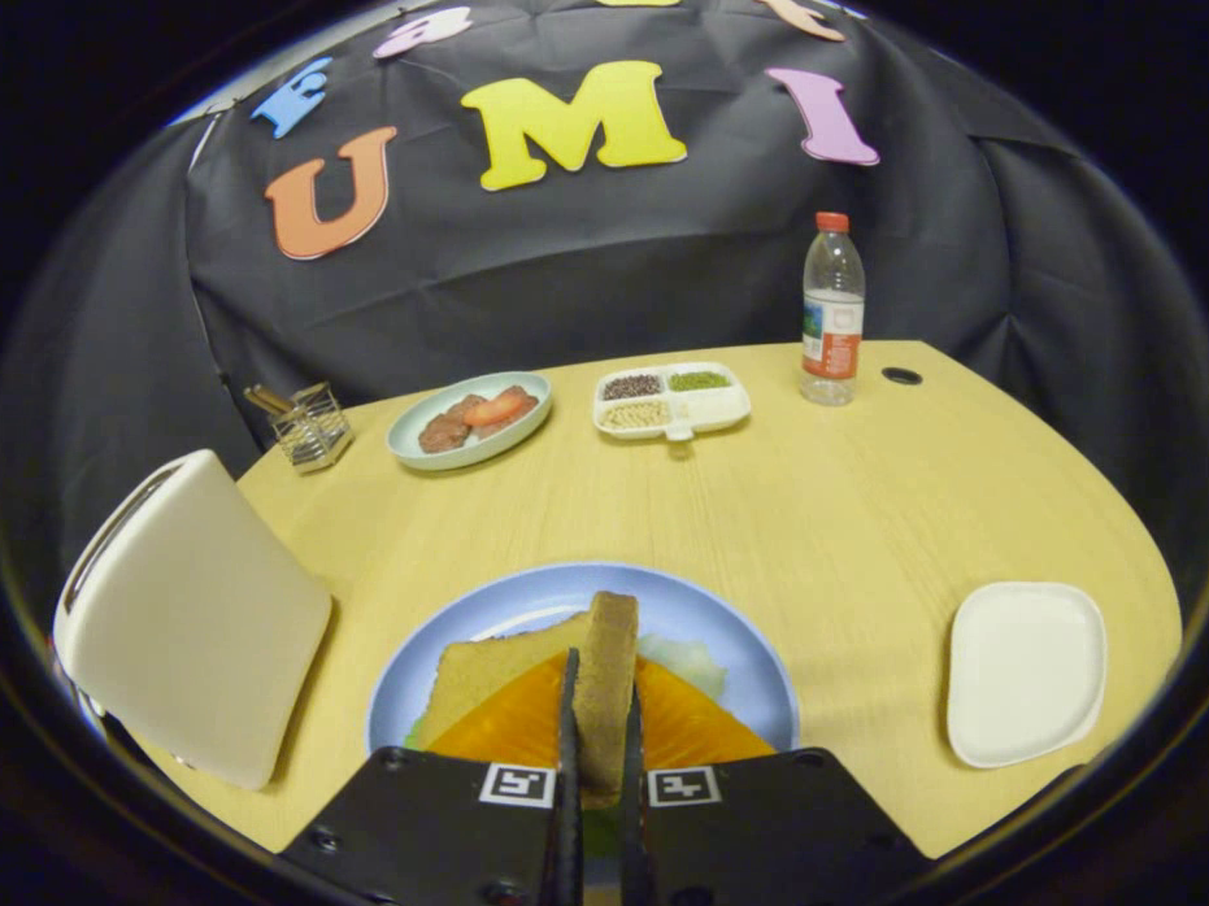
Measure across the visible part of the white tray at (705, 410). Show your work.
True span: about 16.2 cm
Opposite edges: (593, 412), (746, 394)
Span in pixels = sqrt((746 - 593)^2 + (412 - 394)^2) = 154 px
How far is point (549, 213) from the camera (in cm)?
55.2
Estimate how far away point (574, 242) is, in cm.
58.6
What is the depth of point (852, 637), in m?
0.182
